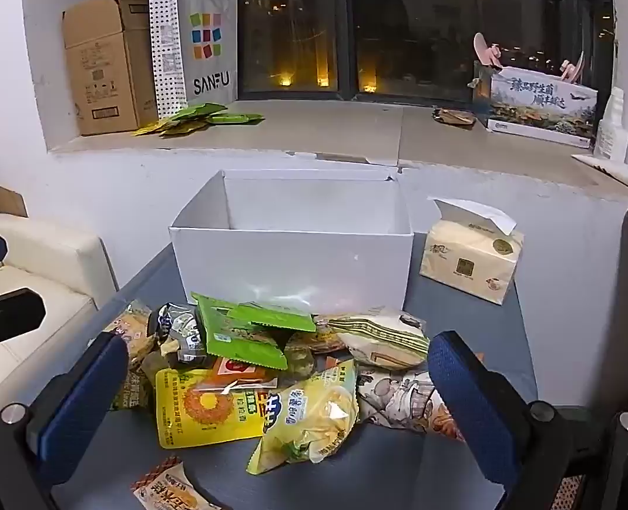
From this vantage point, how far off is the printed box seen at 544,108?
That's 27.0 inches.
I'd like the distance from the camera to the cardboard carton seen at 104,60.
That's 28.5 inches.
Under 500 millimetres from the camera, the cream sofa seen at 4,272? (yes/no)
No
